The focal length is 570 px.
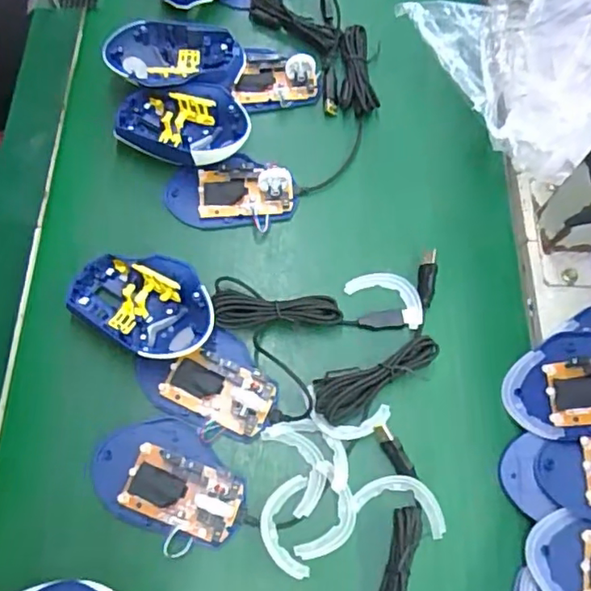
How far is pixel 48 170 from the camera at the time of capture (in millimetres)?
484

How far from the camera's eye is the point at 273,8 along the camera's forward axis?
54.3cm

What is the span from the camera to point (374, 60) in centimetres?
53.5

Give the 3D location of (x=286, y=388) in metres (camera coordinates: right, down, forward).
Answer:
(-0.007, 0.070, 0.429)

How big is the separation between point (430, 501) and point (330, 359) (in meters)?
0.126

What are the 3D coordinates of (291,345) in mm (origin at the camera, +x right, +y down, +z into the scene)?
(-4, 40, 455)

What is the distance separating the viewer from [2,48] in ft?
2.279

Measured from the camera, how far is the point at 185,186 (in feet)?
1.568

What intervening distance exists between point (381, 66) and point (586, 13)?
20.3 cm

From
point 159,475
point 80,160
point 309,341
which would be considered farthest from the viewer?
point 80,160

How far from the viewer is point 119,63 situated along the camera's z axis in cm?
49.5

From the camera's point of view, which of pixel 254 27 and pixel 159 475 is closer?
pixel 159 475

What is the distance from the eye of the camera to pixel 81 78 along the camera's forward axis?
20.54 inches

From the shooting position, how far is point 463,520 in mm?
501

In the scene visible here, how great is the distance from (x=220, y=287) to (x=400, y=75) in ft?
0.869

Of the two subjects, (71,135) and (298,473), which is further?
(71,135)

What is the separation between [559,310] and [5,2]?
0.744 metres

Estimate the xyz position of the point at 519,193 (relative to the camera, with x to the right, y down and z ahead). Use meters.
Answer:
(0.192, -0.088, 0.498)

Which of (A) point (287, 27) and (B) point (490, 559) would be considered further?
(A) point (287, 27)

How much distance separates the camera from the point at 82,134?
0.507 metres

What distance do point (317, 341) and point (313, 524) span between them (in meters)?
0.136

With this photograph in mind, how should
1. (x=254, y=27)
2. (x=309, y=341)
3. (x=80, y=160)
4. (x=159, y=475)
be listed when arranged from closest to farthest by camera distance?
(x=159, y=475) → (x=309, y=341) → (x=80, y=160) → (x=254, y=27)

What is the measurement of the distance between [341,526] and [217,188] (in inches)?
11.06
